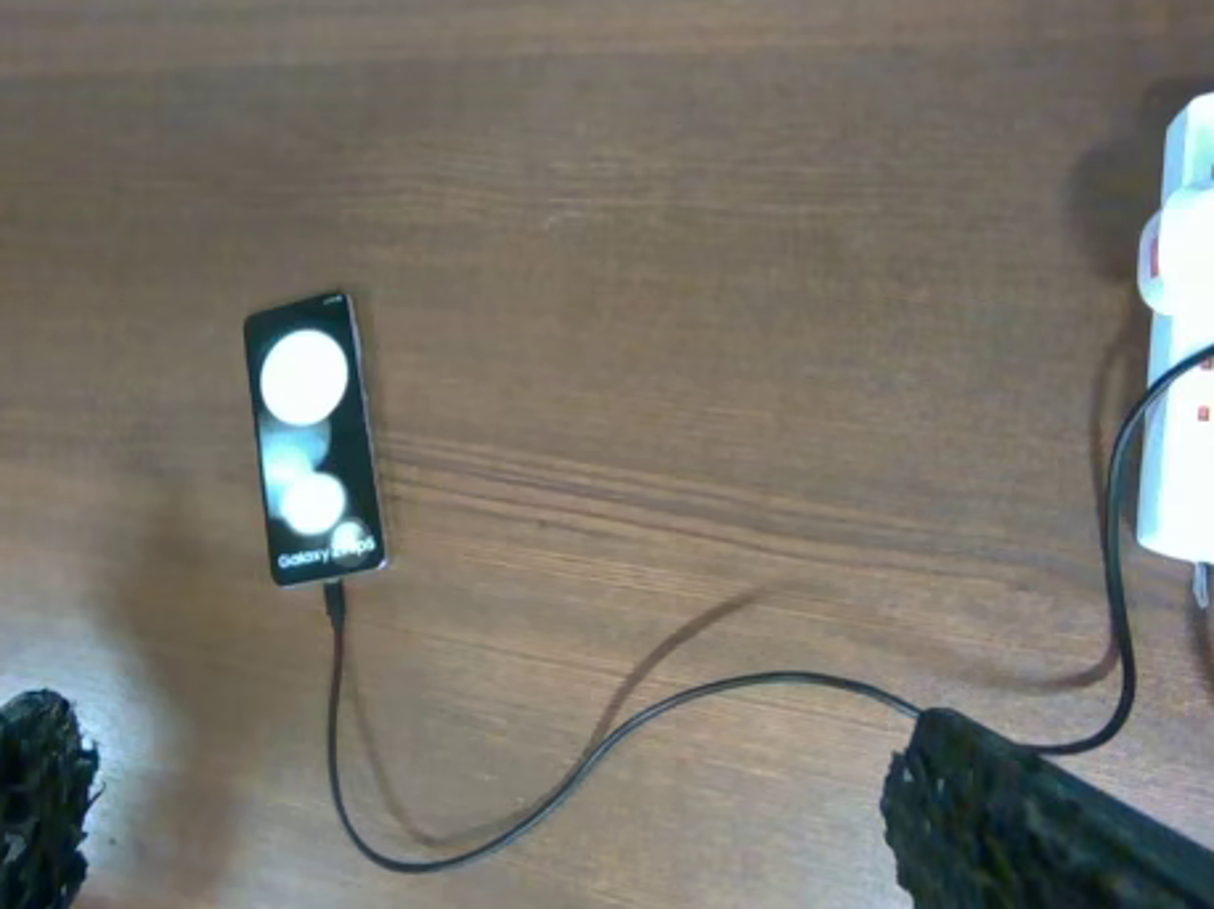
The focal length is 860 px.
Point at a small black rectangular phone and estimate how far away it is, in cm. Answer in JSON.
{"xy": [327, 536], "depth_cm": 48.2}
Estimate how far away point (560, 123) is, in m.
0.50
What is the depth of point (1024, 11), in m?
0.44
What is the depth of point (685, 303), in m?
0.46
